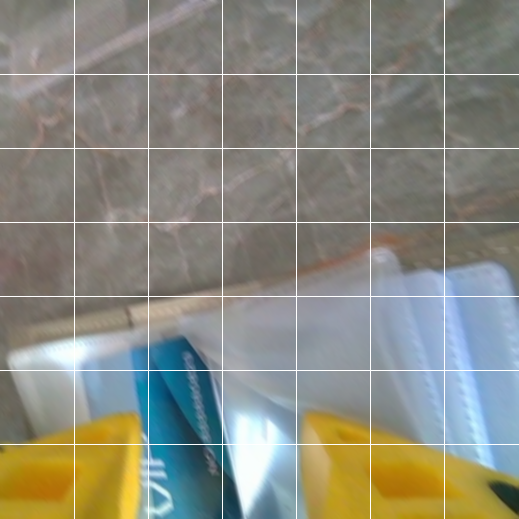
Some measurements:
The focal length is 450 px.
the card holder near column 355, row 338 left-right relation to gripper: right
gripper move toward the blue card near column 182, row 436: left by 9 millimetres, down by 9 millimetres, forward by 8 millimetres
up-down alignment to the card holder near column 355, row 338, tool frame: up by 22 millimetres
